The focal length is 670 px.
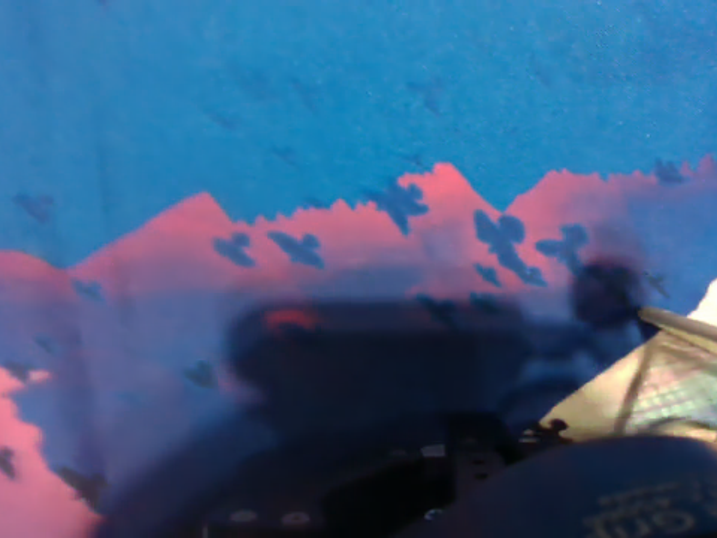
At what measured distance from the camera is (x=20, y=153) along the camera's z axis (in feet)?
0.628

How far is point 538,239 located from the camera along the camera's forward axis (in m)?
0.223

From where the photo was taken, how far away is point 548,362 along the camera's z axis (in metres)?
0.229

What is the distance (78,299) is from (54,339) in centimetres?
1.4

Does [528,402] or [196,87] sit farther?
[528,402]

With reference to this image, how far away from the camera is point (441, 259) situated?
0.714 feet

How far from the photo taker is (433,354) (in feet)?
0.726

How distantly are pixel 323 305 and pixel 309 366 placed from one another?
0.79 inches

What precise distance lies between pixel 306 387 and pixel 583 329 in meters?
0.096

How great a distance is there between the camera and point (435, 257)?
217 millimetres

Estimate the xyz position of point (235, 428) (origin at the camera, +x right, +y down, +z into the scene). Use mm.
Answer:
(-39, 50, 213)

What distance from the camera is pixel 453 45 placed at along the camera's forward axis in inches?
8.29

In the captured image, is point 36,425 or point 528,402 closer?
point 36,425

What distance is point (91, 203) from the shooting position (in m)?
0.197

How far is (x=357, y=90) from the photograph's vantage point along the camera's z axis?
20.7 cm

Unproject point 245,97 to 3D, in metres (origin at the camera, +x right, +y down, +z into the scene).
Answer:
(-0.033, -0.051, 0.201)

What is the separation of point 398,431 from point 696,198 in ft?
0.423

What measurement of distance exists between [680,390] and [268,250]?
0.503 feet

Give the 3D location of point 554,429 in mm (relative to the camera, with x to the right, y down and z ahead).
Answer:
(68, 55, 233)

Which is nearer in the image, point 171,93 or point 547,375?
point 171,93
